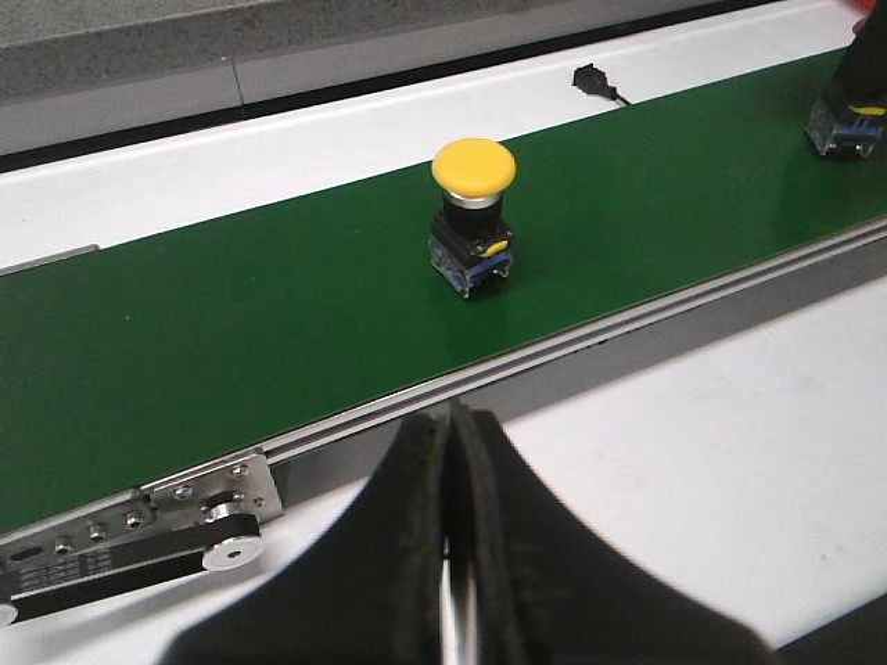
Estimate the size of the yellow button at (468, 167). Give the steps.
Actual size ≈ 3.6 cm
Opposite edges: (433, 167), (516, 167)
Size in pixels = 516 - 433 = 83 px
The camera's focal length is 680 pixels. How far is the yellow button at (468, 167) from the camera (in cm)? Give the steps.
Depth = focal length · actual size / size in pixels = 680 · 3.6 / 83 = 29.5 cm
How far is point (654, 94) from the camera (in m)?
0.583
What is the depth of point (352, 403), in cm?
31.2
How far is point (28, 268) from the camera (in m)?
0.364
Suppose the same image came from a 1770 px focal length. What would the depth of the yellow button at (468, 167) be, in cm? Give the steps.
Depth = focal length · actual size / size in pixels = 1770 · 3.6 / 83 = 76.8 cm
